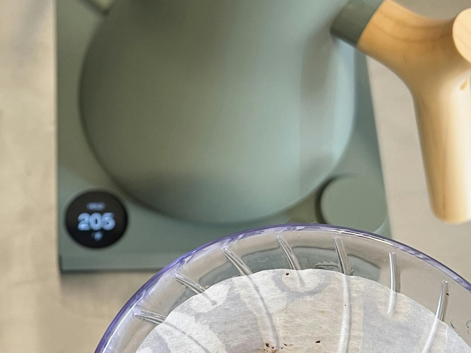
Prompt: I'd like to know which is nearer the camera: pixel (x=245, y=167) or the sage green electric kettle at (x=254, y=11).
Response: The sage green electric kettle at (x=254, y=11)

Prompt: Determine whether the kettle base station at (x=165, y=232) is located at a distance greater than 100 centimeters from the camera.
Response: Nope

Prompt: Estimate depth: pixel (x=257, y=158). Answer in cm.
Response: Roughly 43.8 centimeters

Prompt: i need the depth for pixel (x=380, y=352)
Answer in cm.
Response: Roughly 40.1 centimeters

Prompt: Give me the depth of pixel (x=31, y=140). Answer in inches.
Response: Roughly 20.9 inches

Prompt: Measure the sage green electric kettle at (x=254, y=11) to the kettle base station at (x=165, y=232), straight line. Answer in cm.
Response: Roughly 14.3 centimeters

